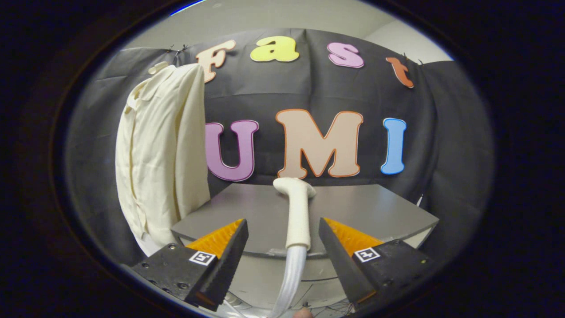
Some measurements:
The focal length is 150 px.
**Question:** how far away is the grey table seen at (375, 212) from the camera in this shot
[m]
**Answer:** 0.253

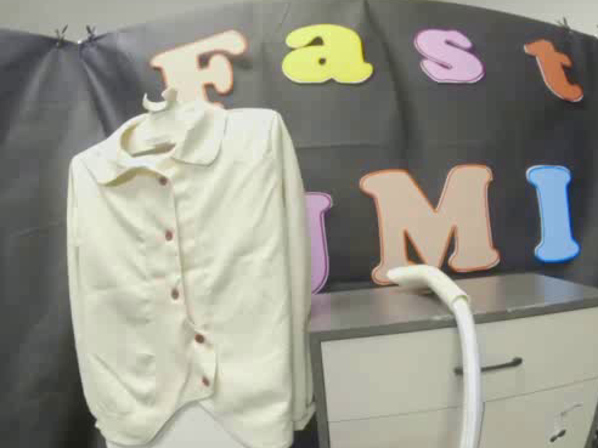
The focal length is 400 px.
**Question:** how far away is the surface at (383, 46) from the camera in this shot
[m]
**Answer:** 0.987

